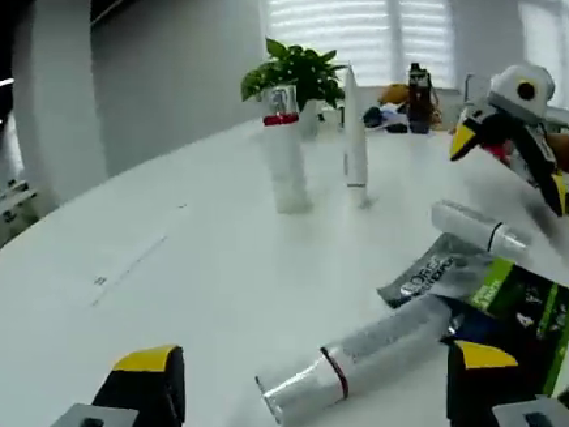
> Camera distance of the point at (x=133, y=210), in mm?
About 477 mm from the camera.
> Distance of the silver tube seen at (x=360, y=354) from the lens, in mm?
It's roughly 130 mm from the lens.
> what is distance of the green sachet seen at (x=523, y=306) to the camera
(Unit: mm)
147 mm, roughly.
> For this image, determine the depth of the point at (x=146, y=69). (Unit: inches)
About 97.6 in from the camera.
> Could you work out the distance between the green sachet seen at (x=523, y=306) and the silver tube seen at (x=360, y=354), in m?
Roughly 0.148 m.
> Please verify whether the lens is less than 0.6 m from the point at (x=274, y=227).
Yes
